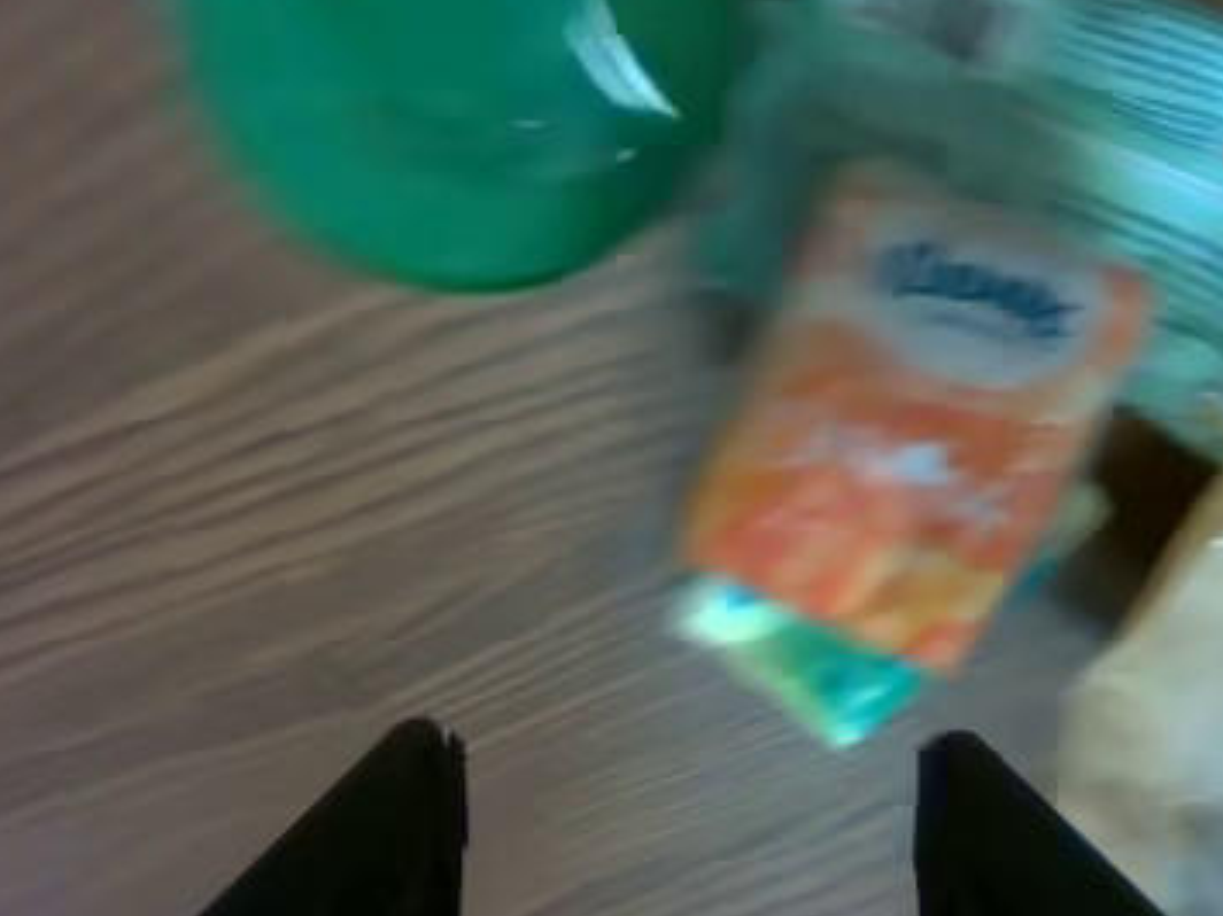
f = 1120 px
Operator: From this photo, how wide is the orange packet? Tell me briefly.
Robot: Roughly 5.1 cm.
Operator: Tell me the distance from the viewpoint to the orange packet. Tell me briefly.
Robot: Close to 16.8 cm.
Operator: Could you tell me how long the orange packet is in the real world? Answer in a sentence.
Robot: I'd say 7.4 cm.
